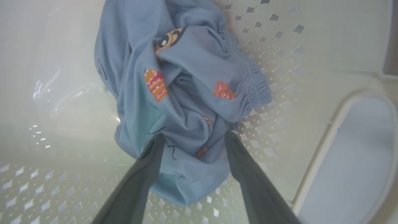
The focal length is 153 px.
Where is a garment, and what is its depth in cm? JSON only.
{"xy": [186, 92], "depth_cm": 9.9}
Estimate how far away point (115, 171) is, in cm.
16.3
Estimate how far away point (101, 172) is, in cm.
15.8
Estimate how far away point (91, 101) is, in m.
0.153
